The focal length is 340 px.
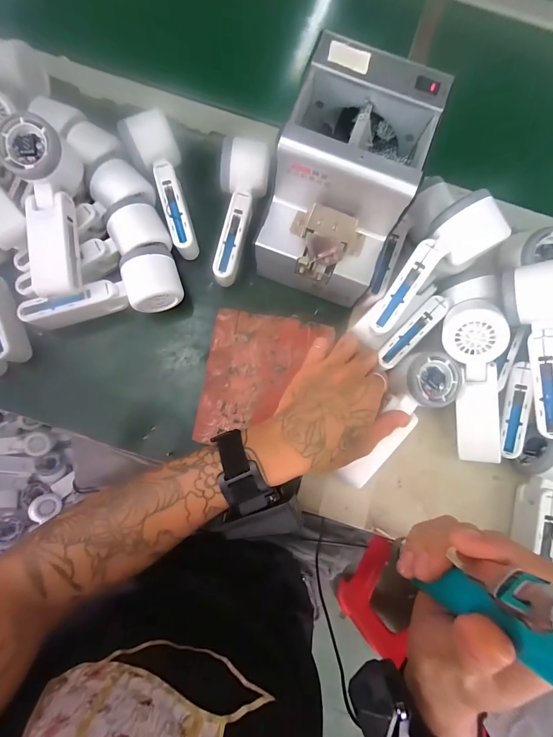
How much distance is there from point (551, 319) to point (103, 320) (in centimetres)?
47.3

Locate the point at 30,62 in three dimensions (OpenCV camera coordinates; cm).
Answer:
(-27.9, -34.7, 38.2)

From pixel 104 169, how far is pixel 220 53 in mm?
1267

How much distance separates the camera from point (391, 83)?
288 millimetres

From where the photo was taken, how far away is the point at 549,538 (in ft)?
1.090

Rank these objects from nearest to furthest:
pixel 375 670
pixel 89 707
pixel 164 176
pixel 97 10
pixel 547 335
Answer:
pixel 89 707 → pixel 375 670 → pixel 547 335 → pixel 164 176 → pixel 97 10

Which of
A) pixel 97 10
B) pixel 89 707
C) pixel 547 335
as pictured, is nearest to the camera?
pixel 89 707

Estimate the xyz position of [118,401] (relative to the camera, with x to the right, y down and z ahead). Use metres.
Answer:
(-0.181, 0.038, 0.385)

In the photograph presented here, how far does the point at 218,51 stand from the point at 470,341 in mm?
1477

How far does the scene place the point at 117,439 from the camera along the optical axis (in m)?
0.377

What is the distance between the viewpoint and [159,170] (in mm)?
372

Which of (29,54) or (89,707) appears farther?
(29,54)

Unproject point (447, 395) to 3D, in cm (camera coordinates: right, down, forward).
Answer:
(17.7, 2.8, 34.8)

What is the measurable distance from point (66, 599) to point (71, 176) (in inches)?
15.26

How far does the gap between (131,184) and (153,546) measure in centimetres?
35.7

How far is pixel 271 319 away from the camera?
1.189 ft

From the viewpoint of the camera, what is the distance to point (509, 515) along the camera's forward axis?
37.1cm

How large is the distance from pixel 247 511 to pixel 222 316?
194mm

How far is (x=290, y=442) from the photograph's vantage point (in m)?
0.282

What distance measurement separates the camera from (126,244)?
356 millimetres

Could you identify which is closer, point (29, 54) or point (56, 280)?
point (56, 280)

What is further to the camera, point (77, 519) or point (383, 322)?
point (383, 322)

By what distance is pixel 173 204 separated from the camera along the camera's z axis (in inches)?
14.69
